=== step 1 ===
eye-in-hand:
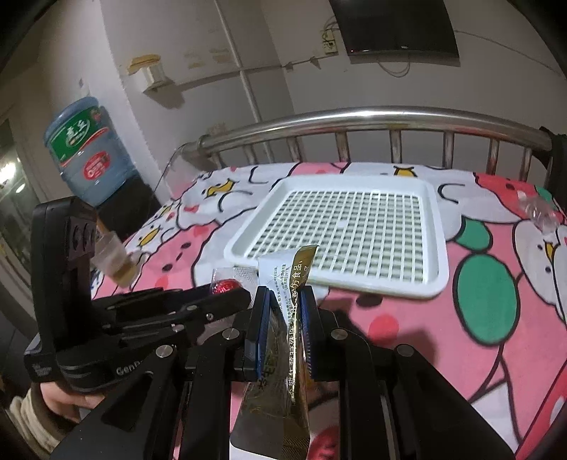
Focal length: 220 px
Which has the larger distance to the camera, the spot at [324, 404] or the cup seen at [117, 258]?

cup seen at [117, 258]

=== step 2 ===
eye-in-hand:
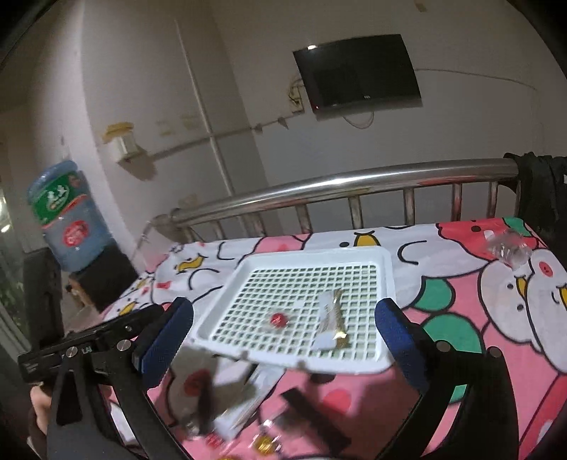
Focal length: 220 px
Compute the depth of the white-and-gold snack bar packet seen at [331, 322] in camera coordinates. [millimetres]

280

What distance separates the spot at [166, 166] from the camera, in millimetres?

781

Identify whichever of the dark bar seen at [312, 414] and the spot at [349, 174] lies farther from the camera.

spot at [349, 174]

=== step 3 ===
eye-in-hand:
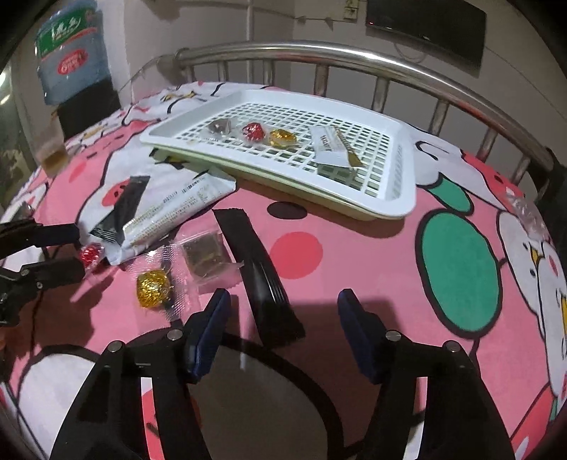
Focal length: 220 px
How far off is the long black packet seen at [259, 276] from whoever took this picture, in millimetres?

124

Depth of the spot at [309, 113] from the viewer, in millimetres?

316

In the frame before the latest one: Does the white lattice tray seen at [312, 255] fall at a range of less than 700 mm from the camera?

Yes

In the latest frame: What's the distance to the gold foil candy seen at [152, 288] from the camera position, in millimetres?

112

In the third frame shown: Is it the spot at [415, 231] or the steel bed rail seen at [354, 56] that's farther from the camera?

steel bed rail seen at [354, 56]

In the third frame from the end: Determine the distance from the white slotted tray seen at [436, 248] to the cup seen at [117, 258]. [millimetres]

561

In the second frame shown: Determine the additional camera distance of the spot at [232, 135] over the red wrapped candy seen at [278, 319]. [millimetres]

936

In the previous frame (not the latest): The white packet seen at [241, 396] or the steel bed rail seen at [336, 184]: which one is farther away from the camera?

steel bed rail

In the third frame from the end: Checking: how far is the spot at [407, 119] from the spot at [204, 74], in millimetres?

803

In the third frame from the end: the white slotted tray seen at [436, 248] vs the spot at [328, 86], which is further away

spot at [328, 86]

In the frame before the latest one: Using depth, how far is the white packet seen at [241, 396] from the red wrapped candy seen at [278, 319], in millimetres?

132

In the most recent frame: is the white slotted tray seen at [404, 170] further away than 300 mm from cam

No

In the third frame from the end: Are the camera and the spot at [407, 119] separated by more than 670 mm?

No

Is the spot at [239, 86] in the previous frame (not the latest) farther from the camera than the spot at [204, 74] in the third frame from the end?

Yes

